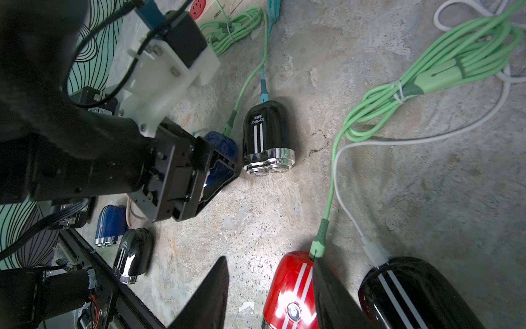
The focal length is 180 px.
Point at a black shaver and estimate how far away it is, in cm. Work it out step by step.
Location: (269, 155)
Edge pixels: (258, 104), (271, 172)
Apparent size = sqrt((271 - 258)^2 + (172 - 104)^2) = 69 px
Real size ≈ 7.0 cm
Depth = focal length * real size / apparent size = 180 * 7.0 / 69 = 18.3 cm
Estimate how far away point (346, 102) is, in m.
0.181
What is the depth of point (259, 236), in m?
0.202
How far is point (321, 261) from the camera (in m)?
0.088
